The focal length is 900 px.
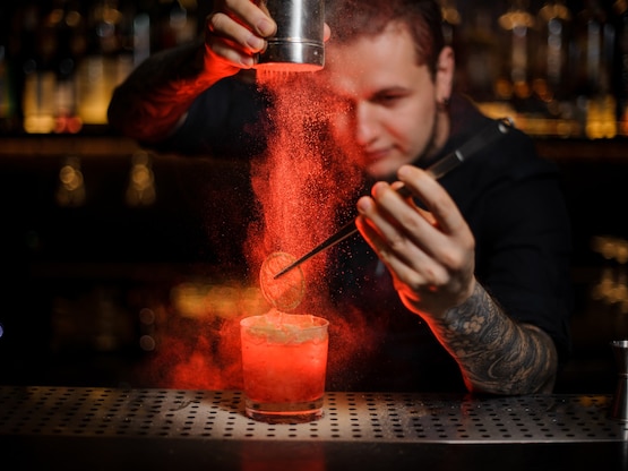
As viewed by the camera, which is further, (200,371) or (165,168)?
(165,168)

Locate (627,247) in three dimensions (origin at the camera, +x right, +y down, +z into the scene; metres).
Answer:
(1.14, 0.04, 3.27)

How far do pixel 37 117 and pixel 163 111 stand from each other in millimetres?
1215

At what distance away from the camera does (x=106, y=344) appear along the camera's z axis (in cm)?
339

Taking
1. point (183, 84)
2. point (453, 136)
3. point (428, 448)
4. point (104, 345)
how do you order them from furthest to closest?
point (104, 345) > point (453, 136) > point (183, 84) > point (428, 448)

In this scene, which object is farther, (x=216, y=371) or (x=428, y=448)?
(x=216, y=371)

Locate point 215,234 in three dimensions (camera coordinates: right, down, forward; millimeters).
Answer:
(-244, -1, 2224)

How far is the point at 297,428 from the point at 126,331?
2.11m

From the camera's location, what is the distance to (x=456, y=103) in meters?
2.63

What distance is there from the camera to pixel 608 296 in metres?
3.41

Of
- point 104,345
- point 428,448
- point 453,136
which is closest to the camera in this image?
point 428,448

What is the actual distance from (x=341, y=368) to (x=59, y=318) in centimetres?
165

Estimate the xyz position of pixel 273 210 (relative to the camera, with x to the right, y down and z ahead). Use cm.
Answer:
(-9, -6, 198)

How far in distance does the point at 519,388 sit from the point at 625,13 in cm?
213

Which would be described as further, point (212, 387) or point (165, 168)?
point (165, 168)

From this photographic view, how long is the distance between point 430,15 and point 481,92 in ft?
3.66

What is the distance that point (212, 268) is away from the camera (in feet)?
9.28

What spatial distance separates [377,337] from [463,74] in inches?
55.5

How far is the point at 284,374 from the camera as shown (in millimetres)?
1439

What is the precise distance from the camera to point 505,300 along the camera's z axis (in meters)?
2.07

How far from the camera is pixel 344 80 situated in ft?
7.06

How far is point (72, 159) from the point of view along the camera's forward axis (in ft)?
12.2

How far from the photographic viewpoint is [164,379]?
2.38m
